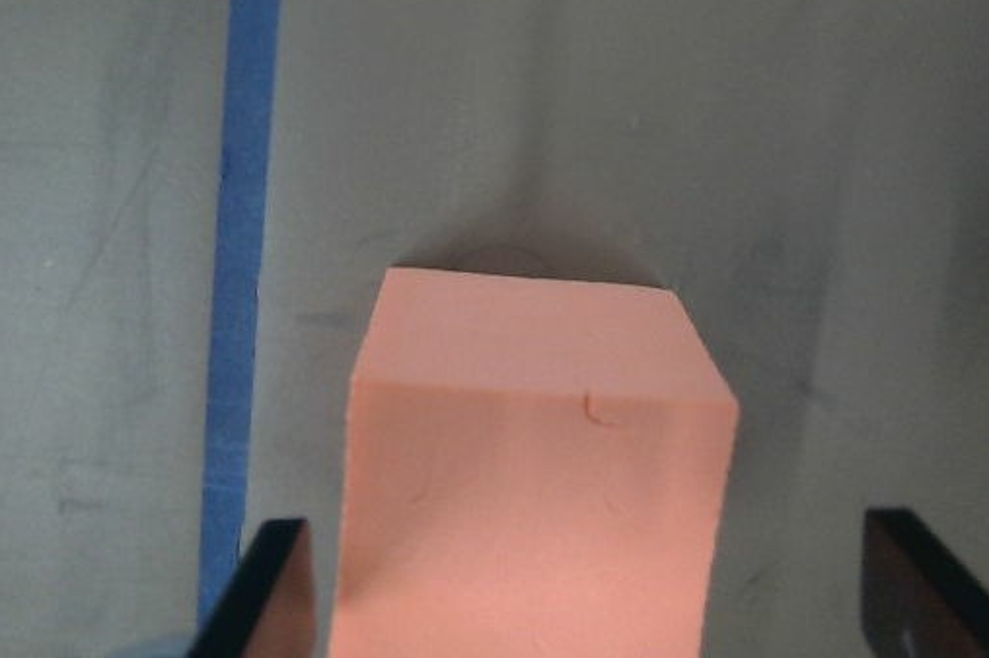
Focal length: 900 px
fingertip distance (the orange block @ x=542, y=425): 3.2cm
